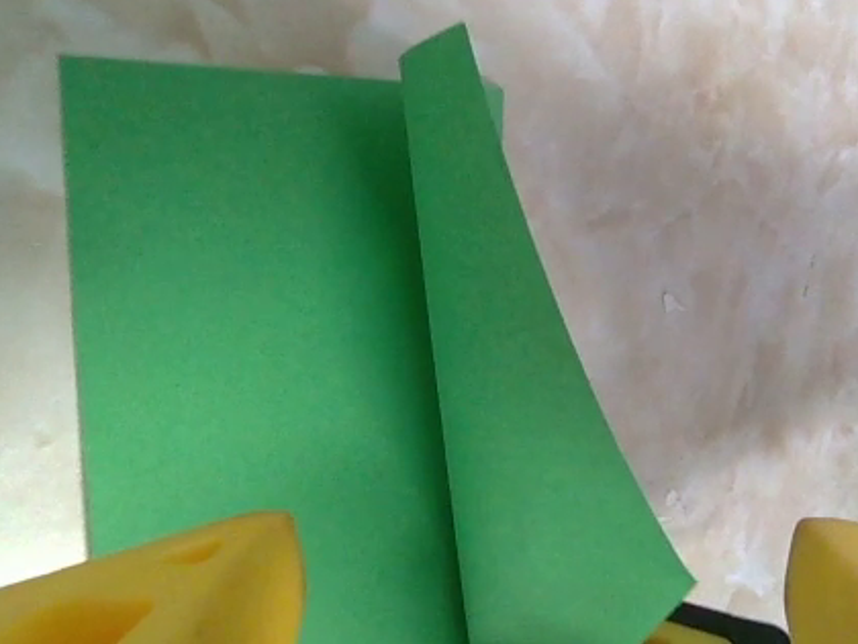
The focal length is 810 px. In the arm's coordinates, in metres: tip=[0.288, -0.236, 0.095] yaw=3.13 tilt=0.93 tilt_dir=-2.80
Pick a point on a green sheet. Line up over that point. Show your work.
Green sheet: pixel (225, 381)
Going straight down, the gripper lands at: (192, 403)
Offset right in the image ~ 0.006 m
Offset up in the image ~ 0.002 m
Image right, in the arm's axes = (cos(yaw), sin(yaw)) = (cos(3.13), sin(3.13)) = (-1.000, 0.012)
Image up, in the arm's axes = (-sin(yaw), cos(yaw)) = (-0.012, -1.000)
Move = offset right * image right + offset up * image up = 0.006 * (-1.000, 0.012) + 0.002 * (-0.012, -1.000) = (-0.006, -0.002) m
New position = tip + move = (0.288, -0.236) + (-0.006, -0.002) = (0.282, -0.238) m
Distance to move = sqrt((-0.006)**2 + (-0.002)**2) = 0.006 m
Lined up to begin with (within 0.02 m)? 0.006 < 0.02, so yes
